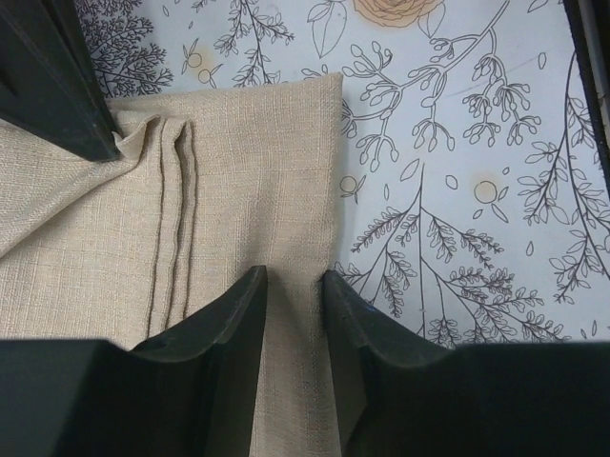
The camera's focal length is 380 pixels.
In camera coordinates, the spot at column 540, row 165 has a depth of 147 millimetres.
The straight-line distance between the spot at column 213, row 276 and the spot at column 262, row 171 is 48 millimetres.
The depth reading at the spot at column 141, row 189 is 157 millimetres.
